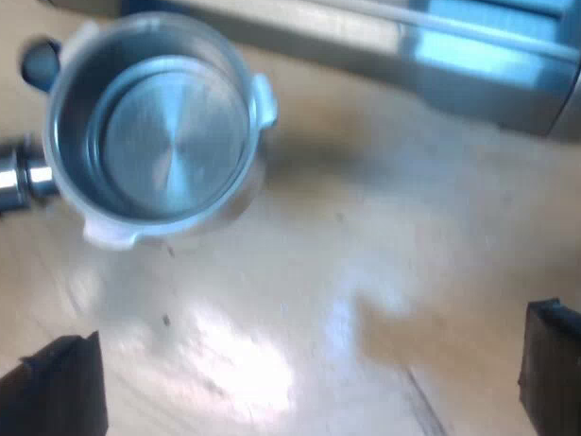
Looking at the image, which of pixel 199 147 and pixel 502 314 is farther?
pixel 502 314

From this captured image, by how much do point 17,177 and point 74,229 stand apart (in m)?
0.17

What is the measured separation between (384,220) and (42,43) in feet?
0.63

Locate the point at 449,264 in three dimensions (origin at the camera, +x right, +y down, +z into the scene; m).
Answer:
(0.082, 0.024, 0.297)

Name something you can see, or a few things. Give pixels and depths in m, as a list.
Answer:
- wooden table (364, 277): 0.307 m

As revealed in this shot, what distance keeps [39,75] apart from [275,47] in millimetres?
116

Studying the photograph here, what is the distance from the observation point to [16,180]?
0.635 feet

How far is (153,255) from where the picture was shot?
0.34 metres

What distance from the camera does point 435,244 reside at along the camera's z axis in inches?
11.79

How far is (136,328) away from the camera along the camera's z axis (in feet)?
1.11

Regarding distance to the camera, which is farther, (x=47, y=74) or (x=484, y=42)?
(x=47, y=74)

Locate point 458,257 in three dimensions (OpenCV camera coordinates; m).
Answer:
(0.086, 0.020, 0.296)

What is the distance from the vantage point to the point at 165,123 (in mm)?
196

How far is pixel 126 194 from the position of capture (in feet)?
0.64

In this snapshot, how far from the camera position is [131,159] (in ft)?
0.64

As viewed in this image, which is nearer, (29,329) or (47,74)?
(47,74)

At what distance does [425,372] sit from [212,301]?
0.403 ft

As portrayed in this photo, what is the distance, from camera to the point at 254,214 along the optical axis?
326 millimetres
